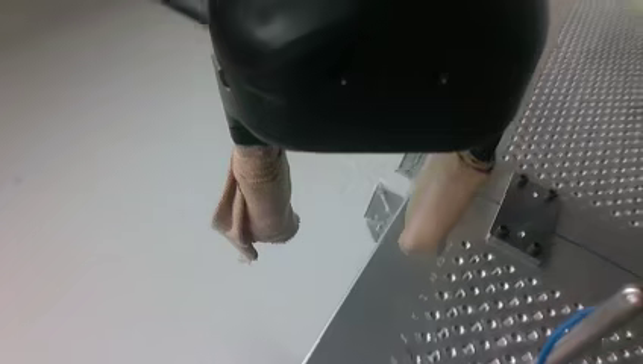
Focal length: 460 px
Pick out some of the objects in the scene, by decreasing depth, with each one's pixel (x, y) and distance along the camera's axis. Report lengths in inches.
metal bracket: [384, 203], 17.0 in
metal bracket: [525, 223], 16.6 in
silver metal rod: [614, 313], 7.6 in

